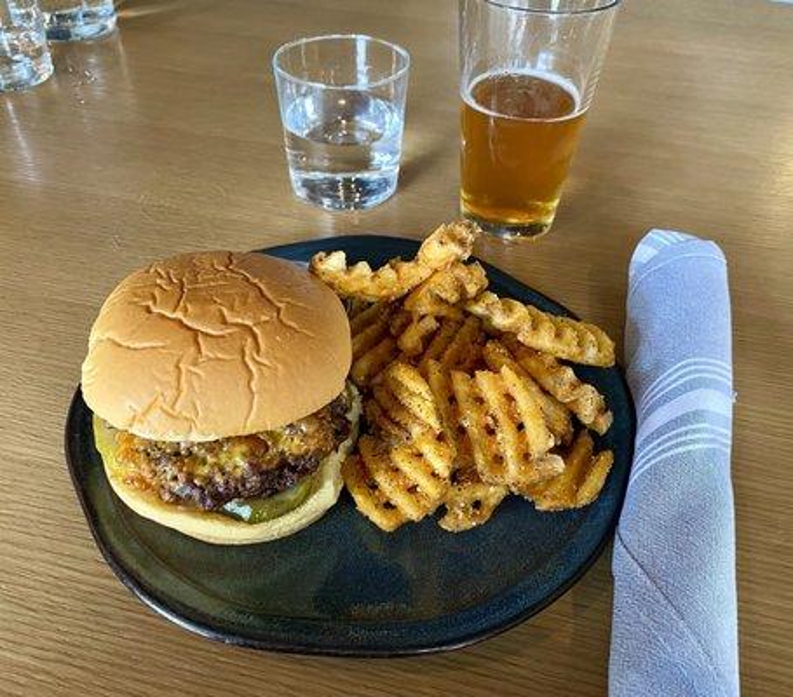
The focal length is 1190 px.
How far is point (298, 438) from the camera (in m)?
0.533
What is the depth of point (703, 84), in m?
0.891
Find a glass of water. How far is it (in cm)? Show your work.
Position in the image: (342, 117)
Edges: (338, 35), (347, 209)
Span in the image = sqrt((347 - 338)**2 + (209 - 35)**2) = 174 px
Physical span ~ 10.5 cm
Distance = focal length * physical span / span in the image = 1190 * 10.5 / 174 = 71.8 cm
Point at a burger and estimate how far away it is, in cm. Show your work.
Position in the image: (222, 394)
Edges: (183, 255), (264, 541)
Span in the image = sqrt((264 - 183)**2 + (541 - 255)**2) = 297 px
Physical span ~ 13.1 cm
Distance = focal length * physical span / span in the image = 1190 * 13.1 / 297 = 52.5 cm
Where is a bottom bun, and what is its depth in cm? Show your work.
Position in the image: (220, 521)
Edges: (119, 497), (338, 493)
Span in the image = sqrt((338 - 119)**2 + (497 - 493)**2) = 219 px
Physical span ~ 9.7 cm
Distance = focal length * physical span / span in the image = 1190 * 9.7 / 219 = 52.7 cm
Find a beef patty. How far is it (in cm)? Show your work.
Position in the image: (234, 460)
Edges: (124, 480), (347, 436)
Span in the image = sqrt((347 - 124)**2 + (480 - 436)**2) = 227 px
Physical span ~ 10.0 cm
Distance = focal length * physical span / span in the image = 1190 * 10.0 / 227 = 52.4 cm
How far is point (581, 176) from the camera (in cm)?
78.0
